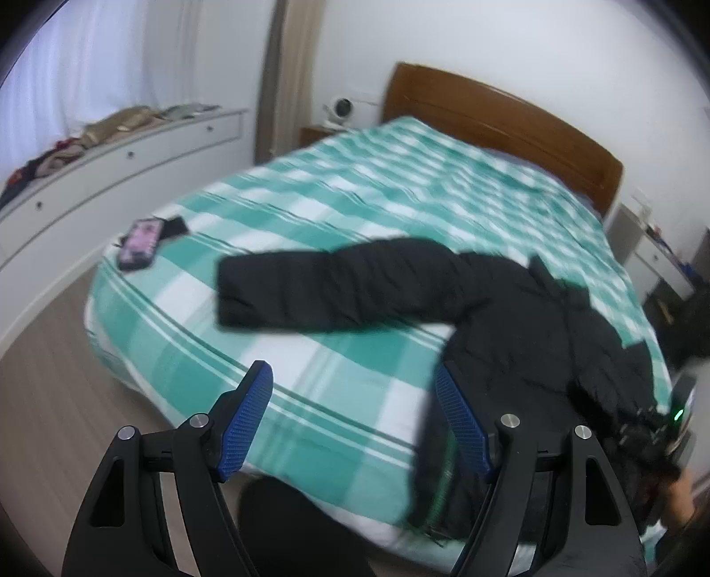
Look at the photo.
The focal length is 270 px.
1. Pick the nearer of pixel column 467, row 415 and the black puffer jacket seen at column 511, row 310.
pixel column 467, row 415
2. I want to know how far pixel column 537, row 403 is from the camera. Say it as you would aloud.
twenty-seven centimetres
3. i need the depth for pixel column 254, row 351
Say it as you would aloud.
thirty-one centimetres
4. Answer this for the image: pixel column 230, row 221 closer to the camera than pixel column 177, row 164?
yes
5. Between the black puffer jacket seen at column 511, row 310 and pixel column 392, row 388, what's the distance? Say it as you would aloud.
twenty-seven centimetres
